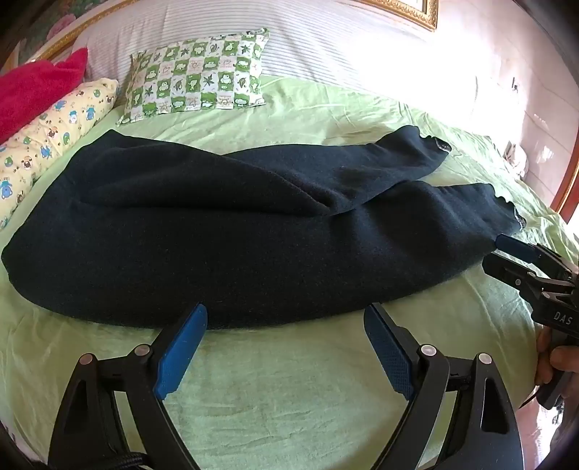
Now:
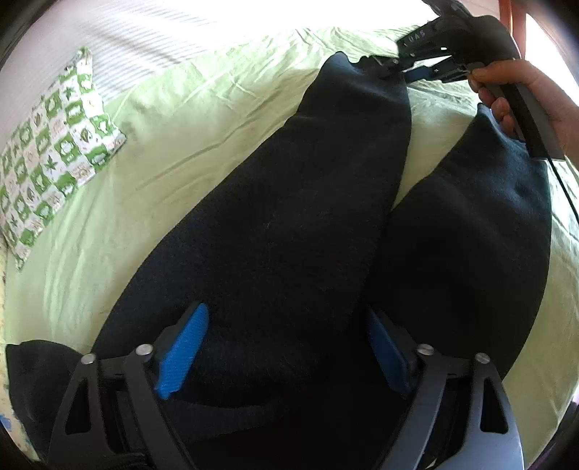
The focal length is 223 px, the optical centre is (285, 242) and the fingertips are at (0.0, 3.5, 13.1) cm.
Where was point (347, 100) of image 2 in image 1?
[403, 148]
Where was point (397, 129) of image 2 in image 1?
[423, 168]
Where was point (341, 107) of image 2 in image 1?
[398, 150]
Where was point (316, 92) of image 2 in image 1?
[389, 138]
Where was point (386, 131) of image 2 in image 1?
[415, 166]
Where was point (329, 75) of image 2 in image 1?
[400, 134]
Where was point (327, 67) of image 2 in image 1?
[402, 130]
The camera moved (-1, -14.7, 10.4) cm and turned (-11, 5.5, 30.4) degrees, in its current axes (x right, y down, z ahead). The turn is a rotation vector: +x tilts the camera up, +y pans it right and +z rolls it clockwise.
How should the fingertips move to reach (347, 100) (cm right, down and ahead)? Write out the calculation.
In image 1: (403, 148)
Lens distortion: too large to triangulate
Depth by eye ≈ 17.4 cm
Right of the camera ≈ 6.0 cm
Down from the camera ≈ -13.4 cm
From the fingertips = (right, down, depth) − fingertips = (6.0, -13.4, 17.4) − (0.0, 3.5, 13.1) = (6.0, -16.9, 4.3) cm
Between the fingers? no
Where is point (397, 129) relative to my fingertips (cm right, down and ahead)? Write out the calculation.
In image 1: (423, 168)
Lens distortion: too large to triangulate
Depth by eye ≈ 14.7 cm
Right of the camera ≈ 9.1 cm
Down from the camera ≈ -9.2 cm
From the fingertips = (right, down, depth) − fingertips = (9.1, -9.2, 14.7) − (0.0, 3.5, 13.1) = (9.1, -12.7, 1.6) cm
Between the fingers? no
